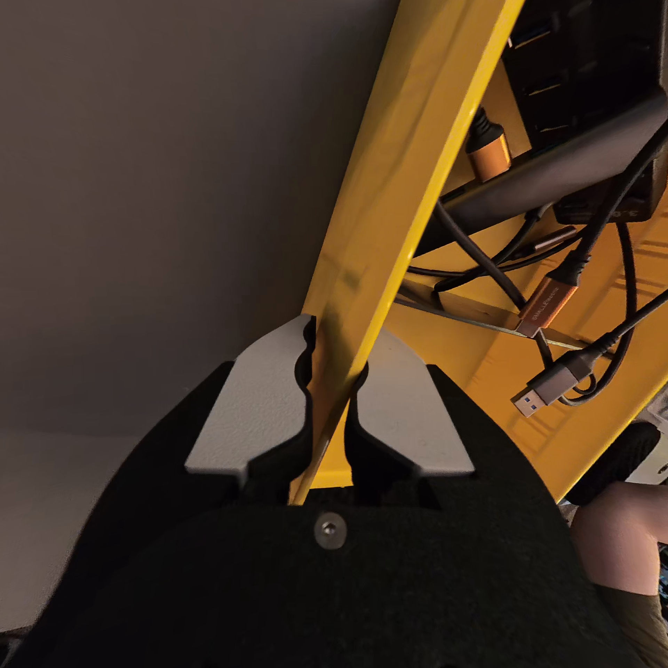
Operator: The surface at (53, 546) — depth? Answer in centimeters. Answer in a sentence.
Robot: The surface at (53, 546) sits 20.5cm from the camera.
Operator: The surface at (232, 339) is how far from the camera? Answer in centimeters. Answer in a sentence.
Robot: The surface at (232, 339) is at a depth of 17.9cm.
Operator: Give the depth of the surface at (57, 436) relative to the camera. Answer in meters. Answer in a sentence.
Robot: From the lens, the surface at (57, 436) is about 0.171m away.
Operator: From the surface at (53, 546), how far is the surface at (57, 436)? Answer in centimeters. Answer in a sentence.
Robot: The surface at (53, 546) and the surface at (57, 436) sit about 10.5cm from each other.
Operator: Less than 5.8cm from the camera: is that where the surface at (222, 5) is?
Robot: No
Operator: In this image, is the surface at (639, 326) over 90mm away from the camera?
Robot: Yes
